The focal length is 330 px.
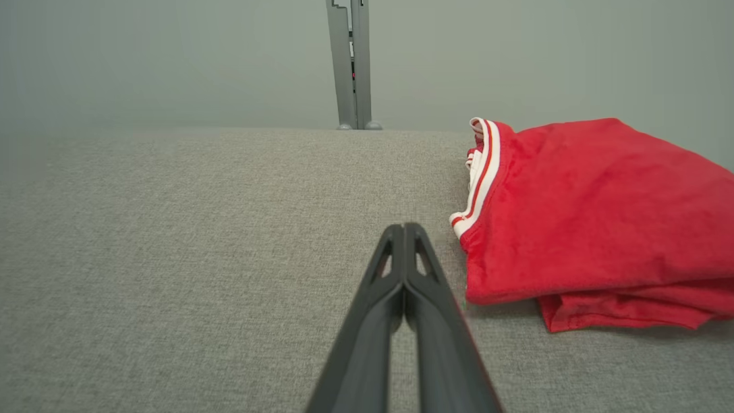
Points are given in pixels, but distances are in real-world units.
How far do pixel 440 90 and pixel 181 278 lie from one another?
406 millimetres

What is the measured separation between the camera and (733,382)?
0.545 ft

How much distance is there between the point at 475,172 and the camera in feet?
0.81

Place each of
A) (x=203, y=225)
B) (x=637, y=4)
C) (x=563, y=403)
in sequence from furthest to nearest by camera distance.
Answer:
(x=637, y=4) → (x=203, y=225) → (x=563, y=403)

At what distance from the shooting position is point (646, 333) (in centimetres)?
19.2

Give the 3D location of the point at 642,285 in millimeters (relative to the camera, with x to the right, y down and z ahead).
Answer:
(156, 45, 175)

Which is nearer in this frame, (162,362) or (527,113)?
(162,362)

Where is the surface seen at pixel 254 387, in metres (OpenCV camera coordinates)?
(-0.058, 0.094, 0.177)

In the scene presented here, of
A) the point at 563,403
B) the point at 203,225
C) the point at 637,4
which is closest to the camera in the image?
the point at 563,403

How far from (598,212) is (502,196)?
0.190 feet

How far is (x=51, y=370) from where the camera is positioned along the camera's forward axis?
0.18 meters

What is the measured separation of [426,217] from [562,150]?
0.11 m

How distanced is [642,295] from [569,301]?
42 millimetres

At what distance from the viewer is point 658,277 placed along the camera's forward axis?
6.63 inches

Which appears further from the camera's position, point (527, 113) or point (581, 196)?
point (527, 113)

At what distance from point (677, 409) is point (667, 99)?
0.50 m

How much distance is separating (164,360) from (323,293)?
93 millimetres

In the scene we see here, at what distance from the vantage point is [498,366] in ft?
0.59

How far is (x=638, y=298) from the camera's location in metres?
0.18

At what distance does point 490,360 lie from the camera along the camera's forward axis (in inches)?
7.14

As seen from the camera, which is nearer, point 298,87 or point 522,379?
point 522,379

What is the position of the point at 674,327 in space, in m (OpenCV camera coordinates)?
(0.196, 0.078, 0.193)

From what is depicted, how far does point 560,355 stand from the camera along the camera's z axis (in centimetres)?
18.3
